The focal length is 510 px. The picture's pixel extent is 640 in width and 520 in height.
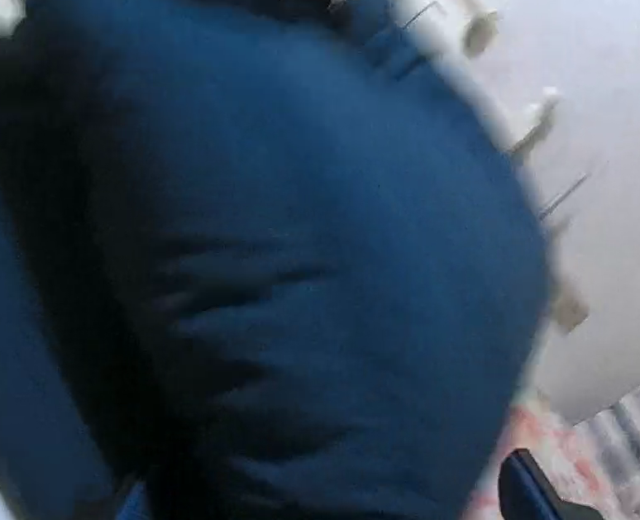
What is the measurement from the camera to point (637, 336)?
1093 millimetres

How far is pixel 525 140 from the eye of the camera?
3.856ft

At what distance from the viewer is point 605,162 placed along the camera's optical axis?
3.647ft

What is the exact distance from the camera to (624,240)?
1102mm

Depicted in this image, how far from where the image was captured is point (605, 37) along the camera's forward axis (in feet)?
3.536

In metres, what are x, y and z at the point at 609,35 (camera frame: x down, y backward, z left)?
(-0.607, -1.073, -0.731)

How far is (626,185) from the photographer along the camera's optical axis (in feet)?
3.584

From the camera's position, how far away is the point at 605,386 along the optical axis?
3.704 feet

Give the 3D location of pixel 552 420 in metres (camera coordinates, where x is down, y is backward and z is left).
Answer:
(0.165, -0.480, -0.247)

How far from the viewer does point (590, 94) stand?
111.4 cm

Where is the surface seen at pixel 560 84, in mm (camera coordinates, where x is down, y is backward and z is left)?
(-465, -1145, -601)

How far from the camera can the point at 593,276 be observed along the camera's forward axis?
114.1 cm
